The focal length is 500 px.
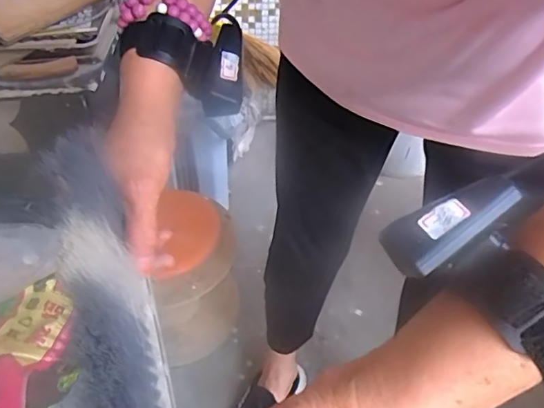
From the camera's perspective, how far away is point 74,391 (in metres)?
1.05

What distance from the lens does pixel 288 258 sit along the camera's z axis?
0.85m

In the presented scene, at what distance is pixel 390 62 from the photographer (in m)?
0.44

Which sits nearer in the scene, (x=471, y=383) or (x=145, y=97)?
(x=471, y=383)

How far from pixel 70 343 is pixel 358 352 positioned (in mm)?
652

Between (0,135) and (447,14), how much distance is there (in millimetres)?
924

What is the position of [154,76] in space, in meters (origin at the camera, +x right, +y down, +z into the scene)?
(-0.085, -0.091, 0.344)

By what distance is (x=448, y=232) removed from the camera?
0.27 m

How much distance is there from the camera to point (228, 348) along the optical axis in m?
1.22

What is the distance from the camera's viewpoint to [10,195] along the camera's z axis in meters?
1.12

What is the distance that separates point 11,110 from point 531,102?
90.8 centimetres

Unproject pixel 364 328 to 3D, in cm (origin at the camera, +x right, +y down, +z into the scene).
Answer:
(21.3, 29.4, 125.0)

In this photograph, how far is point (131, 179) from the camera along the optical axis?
12.33 inches

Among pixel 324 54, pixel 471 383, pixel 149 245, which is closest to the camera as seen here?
pixel 471 383

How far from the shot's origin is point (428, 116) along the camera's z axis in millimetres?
482

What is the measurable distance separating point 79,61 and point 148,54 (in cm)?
70.4

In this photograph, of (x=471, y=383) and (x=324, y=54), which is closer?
(x=471, y=383)

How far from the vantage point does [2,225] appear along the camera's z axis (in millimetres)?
1170

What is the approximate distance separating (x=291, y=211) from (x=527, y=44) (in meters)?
0.38

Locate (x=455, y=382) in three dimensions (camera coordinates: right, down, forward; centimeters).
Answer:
(8.3, 8.2, 24.7)

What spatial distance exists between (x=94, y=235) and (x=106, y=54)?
2.776ft

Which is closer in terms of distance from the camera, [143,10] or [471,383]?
[471,383]

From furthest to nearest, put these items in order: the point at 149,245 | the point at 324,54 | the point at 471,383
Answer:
the point at 324,54 > the point at 149,245 > the point at 471,383
